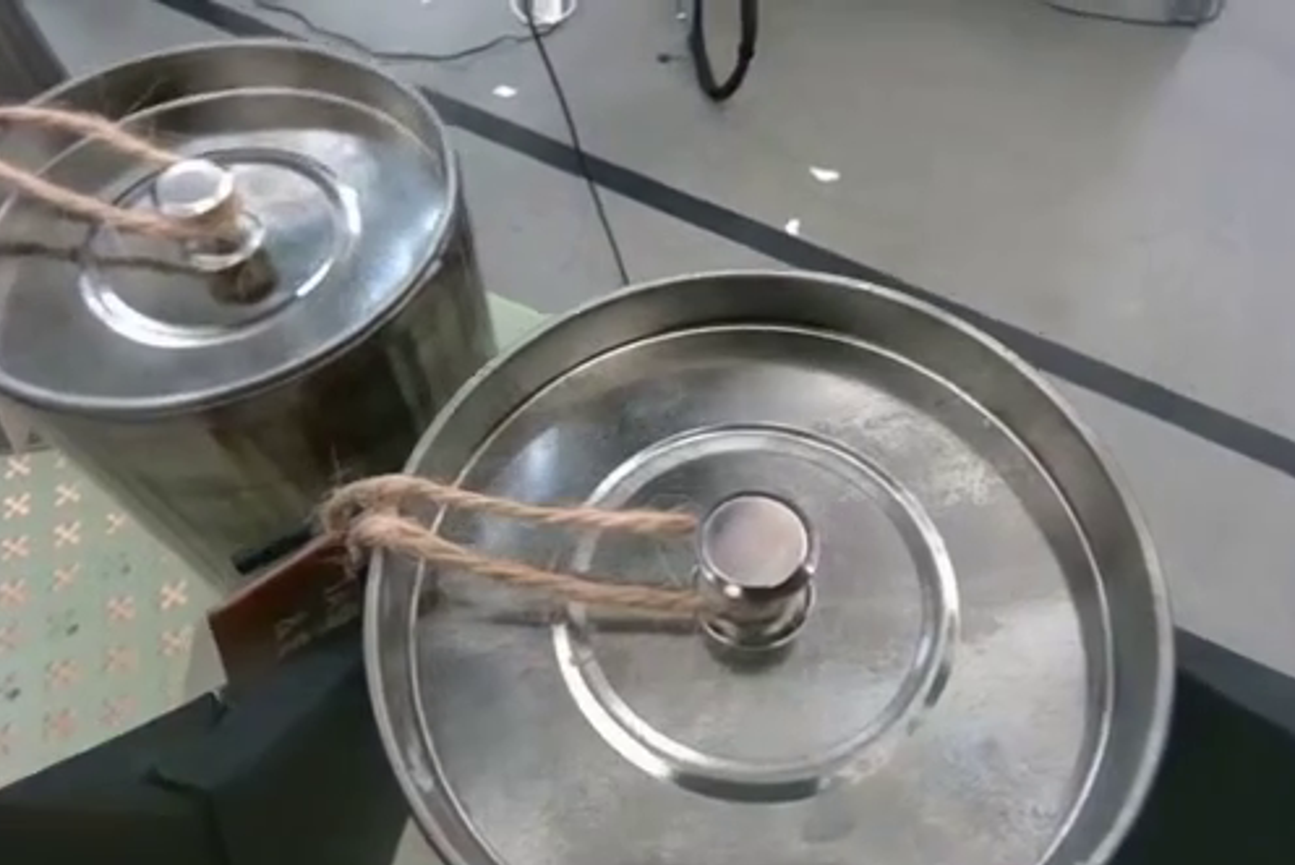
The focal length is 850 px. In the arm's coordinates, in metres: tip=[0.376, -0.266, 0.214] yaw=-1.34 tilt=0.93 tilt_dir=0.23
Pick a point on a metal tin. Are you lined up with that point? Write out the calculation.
Metal tin: at (852, 767)
Where the gripper would land if lowered straight down: (738, 624)
Error right in the picture: about 0.010 m
Error up in the picture: about -0.021 m
Picture right, in the arm's axes = (cos(yaw), sin(yaw)) = (cos(-1.34), sin(-1.34)) = (0.229, -0.973)
Picture up, in the arm's axes = (-sin(yaw), cos(yaw)) = (0.973, 0.229)
Move = error right * picture right + error up * picture up = 0.010 * (0.229, -0.973) + (-0.021) * (0.973, 0.229) = (-0.018, -0.015) m
New position = tip + move = (0.376, -0.266) + (-0.018, -0.015) = (0.358, -0.281) m
Distance to move = sqrt((-0.018)^2 + (-0.015)^2) = 0.023 m
Lined up (within 0.02 m)? 0.023 >= 0.02, so no
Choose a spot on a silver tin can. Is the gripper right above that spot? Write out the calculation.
Silver tin can: at (220, 395)
Where the gripper would land if lowered straight down: (738, 624)
Error right in the picture: about -0.065 m
Error up in the picture: about 0.022 m
Picture right, in the arm's axes = (cos(yaw), sin(yaw)) = (cos(-1.34), sin(-1.34)) = (0.229, -0.973)
Picture up, in the arm's axes = (-sin(yaw), cos(yaw)) = (0.973, 0.229)
Move = error right * picture right + error up * picture up = -0.065 * (0.229, -0.973) + 0.022 * (0.973, 0.229) = (0.007, 0.068) m
New position = tip + move = (0.376, -0.266) + (0.007, 0.068) = (0.383, -0.198) m
Distance to move = sqrt(0.007^2 + 0.068^2) = 0.068 m
Lined up (within 0.02 m)? 0.068 >= 0.02, so no
